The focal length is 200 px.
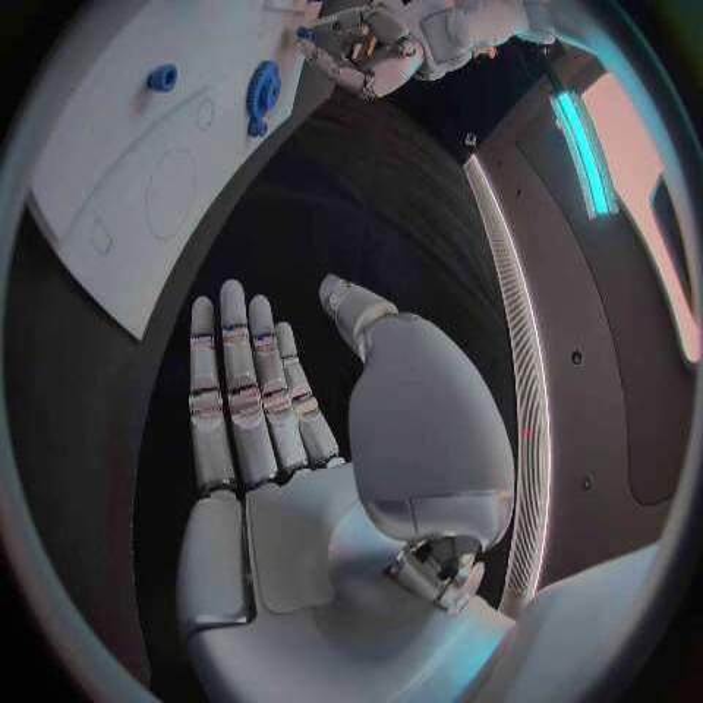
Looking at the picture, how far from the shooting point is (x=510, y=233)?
158.5cm

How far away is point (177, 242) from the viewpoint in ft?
0.448

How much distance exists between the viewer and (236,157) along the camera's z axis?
0.174 meters

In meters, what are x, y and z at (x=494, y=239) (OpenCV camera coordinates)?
(1.695, -1.022, 1.767)

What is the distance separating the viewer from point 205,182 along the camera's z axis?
142 mm

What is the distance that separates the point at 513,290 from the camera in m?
1.542

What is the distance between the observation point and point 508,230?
5.240ft

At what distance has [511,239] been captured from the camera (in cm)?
156.7

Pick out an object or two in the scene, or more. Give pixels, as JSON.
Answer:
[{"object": "dark curved panel", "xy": [615, 381]}, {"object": "pale ribbed strip", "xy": [519, 368]}, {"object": "glowing turquoise light bar", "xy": [573, 132]}]

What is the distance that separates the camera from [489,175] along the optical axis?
5.930 ft
